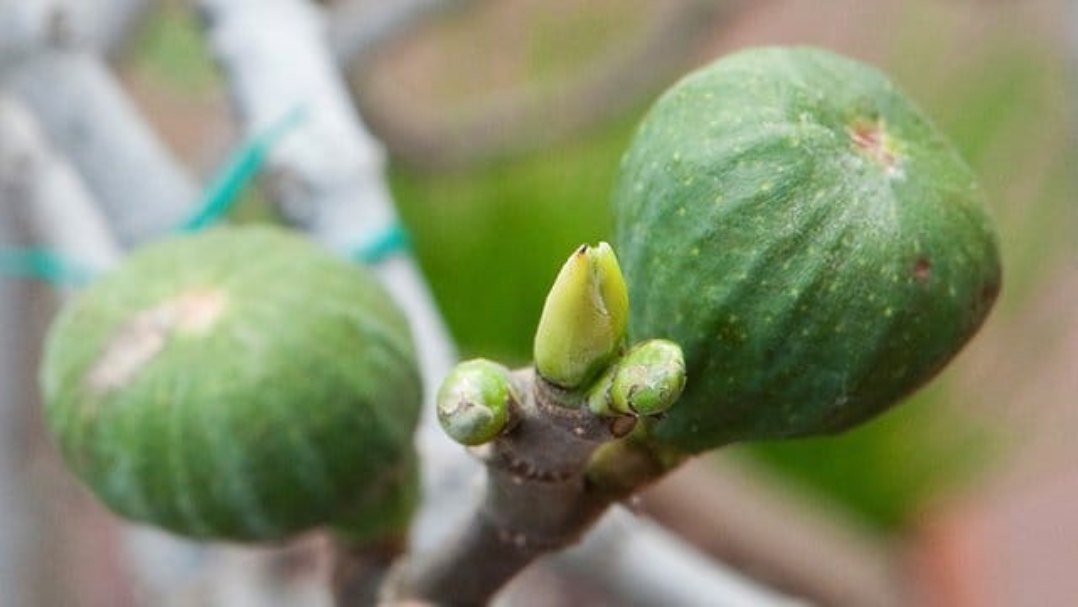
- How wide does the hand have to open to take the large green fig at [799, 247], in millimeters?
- Approx. 40 millimeters
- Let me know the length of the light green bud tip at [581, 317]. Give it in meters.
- Approx. 0.014 meters
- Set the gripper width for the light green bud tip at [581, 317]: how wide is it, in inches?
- Approx. 0.3 inches
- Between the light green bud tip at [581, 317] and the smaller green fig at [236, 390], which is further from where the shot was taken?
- The smaller green fig
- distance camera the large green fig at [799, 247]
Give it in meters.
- Approx. 0.270 meters
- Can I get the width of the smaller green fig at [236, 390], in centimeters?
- Approx. 4.0 centimeters
